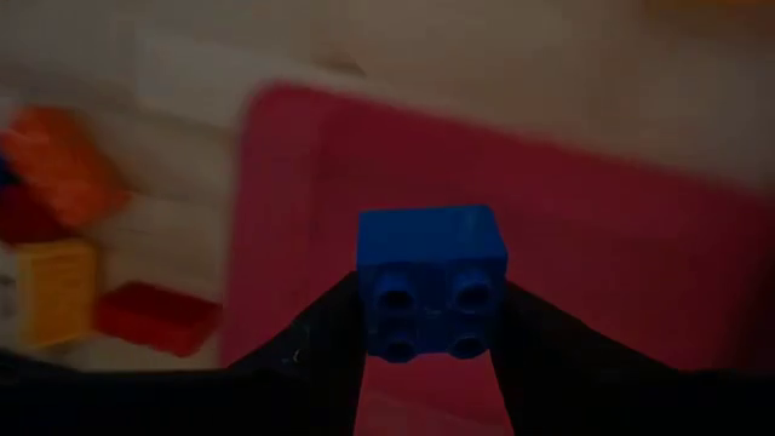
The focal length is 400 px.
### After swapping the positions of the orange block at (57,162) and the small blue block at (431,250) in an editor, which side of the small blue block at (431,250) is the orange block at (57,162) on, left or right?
right

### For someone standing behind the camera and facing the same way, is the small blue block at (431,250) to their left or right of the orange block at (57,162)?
right

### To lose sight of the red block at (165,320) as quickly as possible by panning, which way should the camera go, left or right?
right

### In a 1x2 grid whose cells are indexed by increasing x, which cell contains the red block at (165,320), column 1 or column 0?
column 0

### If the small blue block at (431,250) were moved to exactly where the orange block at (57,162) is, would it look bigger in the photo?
no

